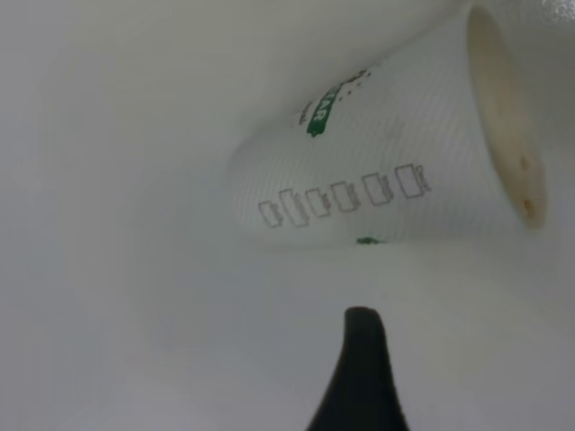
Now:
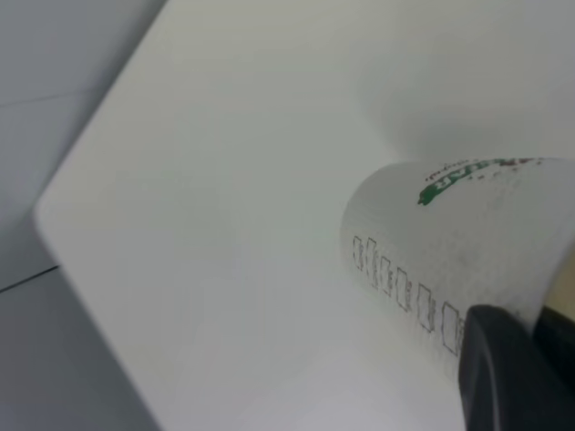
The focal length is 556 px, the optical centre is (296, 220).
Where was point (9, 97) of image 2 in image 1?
out of view
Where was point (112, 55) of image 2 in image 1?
out of view
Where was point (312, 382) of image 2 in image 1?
[88, 385]
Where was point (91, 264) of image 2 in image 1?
out of view
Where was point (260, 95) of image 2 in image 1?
[21, 65]
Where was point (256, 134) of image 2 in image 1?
[19, 109]
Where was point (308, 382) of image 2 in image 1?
[84, 385]
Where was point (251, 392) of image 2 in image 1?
[25, 400]
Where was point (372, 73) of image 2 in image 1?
[133, 46]
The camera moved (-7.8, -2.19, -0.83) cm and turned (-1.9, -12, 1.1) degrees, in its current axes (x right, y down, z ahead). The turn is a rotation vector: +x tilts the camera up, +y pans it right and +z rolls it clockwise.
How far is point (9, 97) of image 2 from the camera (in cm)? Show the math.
Same point in image 1: out of view, so can't triangulate
Estimated depth ~ 47.1 cm
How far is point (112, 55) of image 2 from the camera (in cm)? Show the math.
Same point in image 1: out of view, so can't triangulate
Estimated depth ~ 49.3 cm
